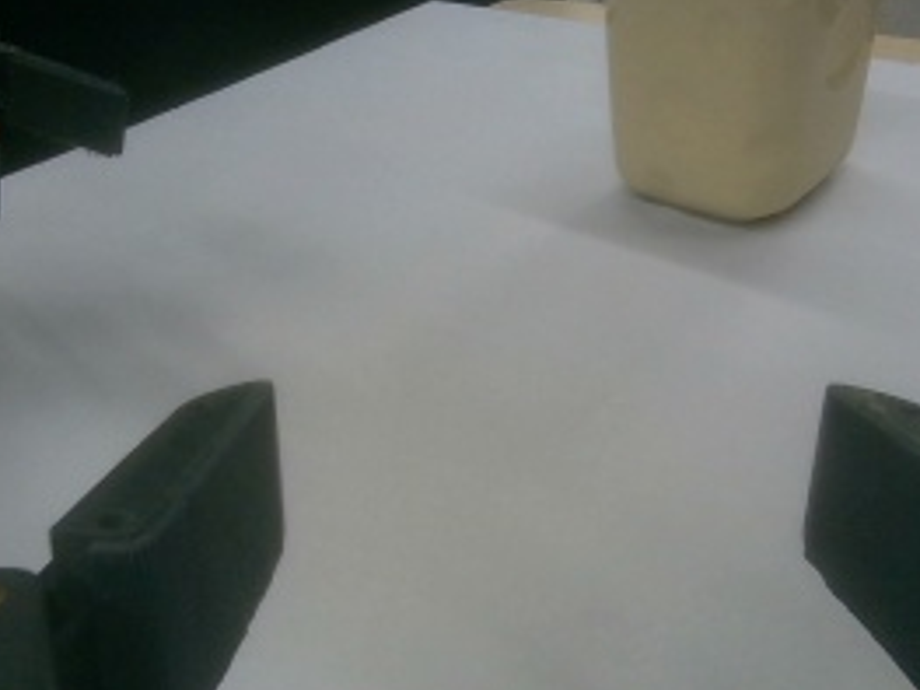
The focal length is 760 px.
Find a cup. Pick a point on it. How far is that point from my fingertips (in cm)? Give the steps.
Where the fingertips would meet: pixel (534, 419), depth ≈ 11.2 cm
Cup: pixel (739, 75), depth ≈ 26.8 cm
Forward = object depth - fingertip depth = 26.8 - 11.2 = 15.6 cm
Right of the fingertips ≈ 8.5 cm
Down from the fingertips ≈ -11.2 cm
Distance = √(forward² + right² + down²) = √(15.6² + 8.5² + (-11.2)²) = 21.0 cm
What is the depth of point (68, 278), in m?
0.36
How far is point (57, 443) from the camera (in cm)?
27.1
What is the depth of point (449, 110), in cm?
45.8
